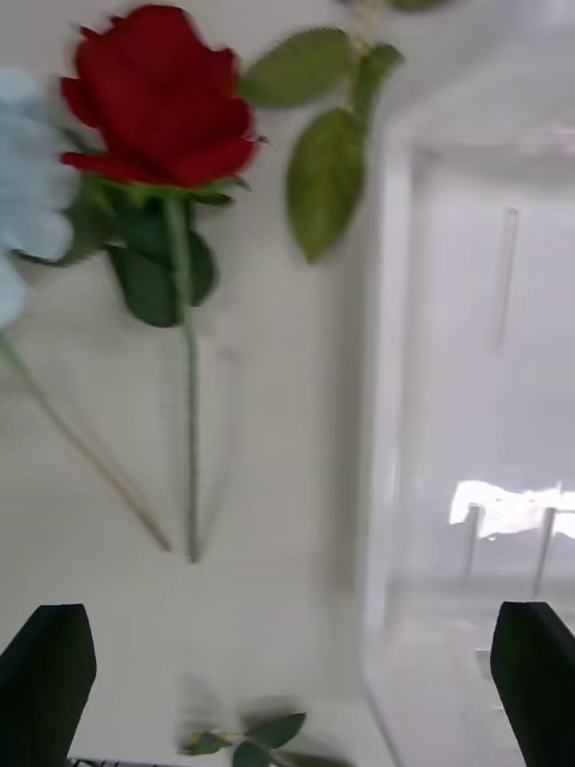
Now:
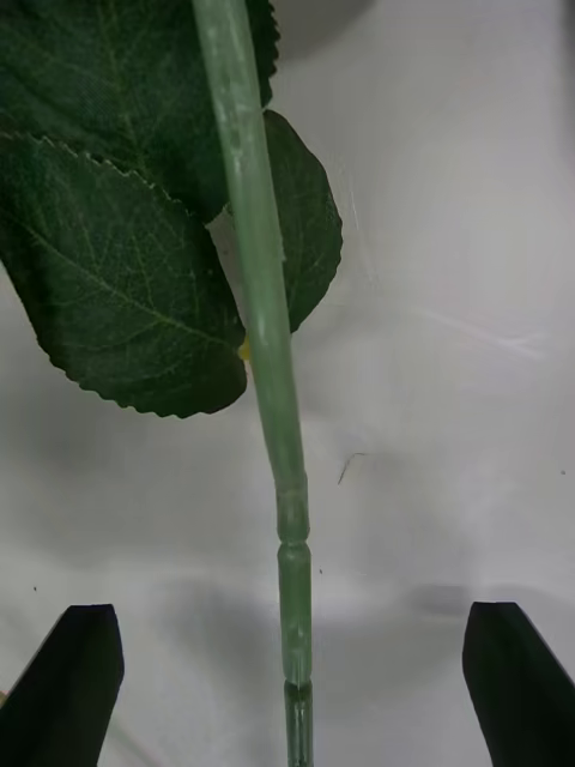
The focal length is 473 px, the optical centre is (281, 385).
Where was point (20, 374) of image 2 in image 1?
[82, 309]
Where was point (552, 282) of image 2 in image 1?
[269, 291]
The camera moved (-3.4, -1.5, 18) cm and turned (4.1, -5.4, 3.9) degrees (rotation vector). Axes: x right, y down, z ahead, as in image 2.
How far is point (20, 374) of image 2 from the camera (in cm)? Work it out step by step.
Match in image 1: (82, 309)
Lens distortion: small
Corrected for the turn = (82, 309) rotated by (-4.1, 5.4, -3.9) degrees = (131, 357)
Disparity in x = 131 - 20 = 111 px
Pixels from centre = 131 - 281 = -150 px
Depth = (focal length * move right - pixels from centre * move ahead) / disparity = (473 * (-3.4) - (-150) * 18) / 111 = (-1608.2 - (-2700)) / 111 = 1091.8 / 111 = 9.8 cm
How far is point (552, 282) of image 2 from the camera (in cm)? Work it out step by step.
Match in image 1: (269, 291)
Lens distortion: small
Corrected for the turn = (269, 291) rotated by (-4.1, 5.4, -3.9) degrees = (308, 325)
Disparity in x = 308 - 552 = -244 px
Pixels from centre = 308 - 281 = 27 px
Depth = (focal length * move right - pixels from centre * move ahead) / disparity = (473 * (-3.4) - 27 * 18) / (-244) = (-1608.2 - 486) / (-244) = -2094.2 / (-244) = 8.6 cm
